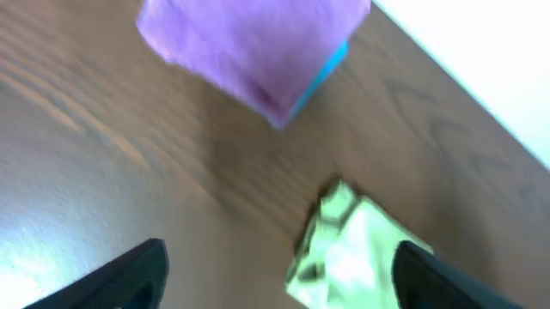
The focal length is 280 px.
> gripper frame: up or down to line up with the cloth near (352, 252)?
down
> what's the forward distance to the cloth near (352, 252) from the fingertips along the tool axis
13.7 centimetres
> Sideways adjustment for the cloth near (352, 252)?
7.6 centimetres right
